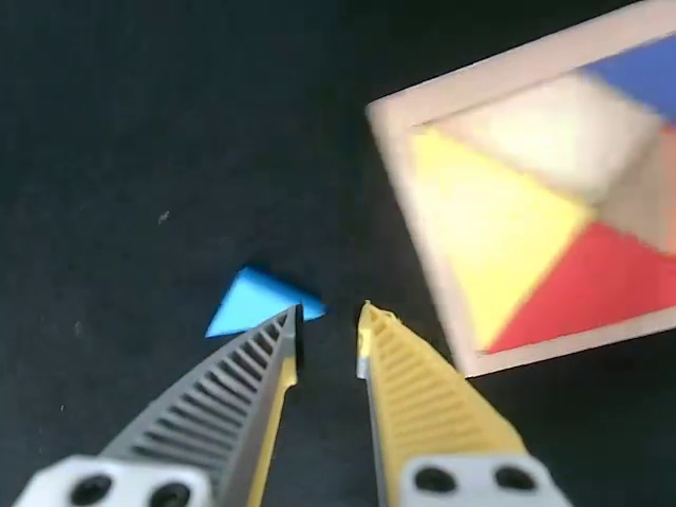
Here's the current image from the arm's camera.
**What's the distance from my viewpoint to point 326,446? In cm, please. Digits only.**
23.1

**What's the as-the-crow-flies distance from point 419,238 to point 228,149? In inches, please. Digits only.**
2.9

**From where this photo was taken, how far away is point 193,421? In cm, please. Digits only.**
8.5

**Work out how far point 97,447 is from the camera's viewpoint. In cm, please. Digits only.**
23.3

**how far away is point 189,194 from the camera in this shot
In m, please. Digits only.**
0.170

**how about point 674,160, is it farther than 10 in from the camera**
no

